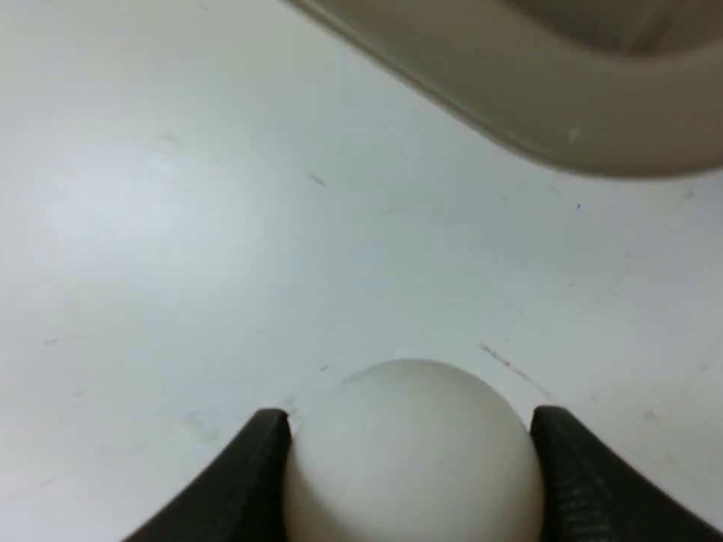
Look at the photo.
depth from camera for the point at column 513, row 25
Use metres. 0.073 m, roughly.
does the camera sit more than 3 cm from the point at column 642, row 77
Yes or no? yes
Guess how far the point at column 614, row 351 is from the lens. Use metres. Around 0.163 m.
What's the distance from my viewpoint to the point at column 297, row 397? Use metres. The depth is 0.184 m.
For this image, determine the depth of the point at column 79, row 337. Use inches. Roughly 7.8 in.
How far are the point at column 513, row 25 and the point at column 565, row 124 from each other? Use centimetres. About 1.2 cm apart.
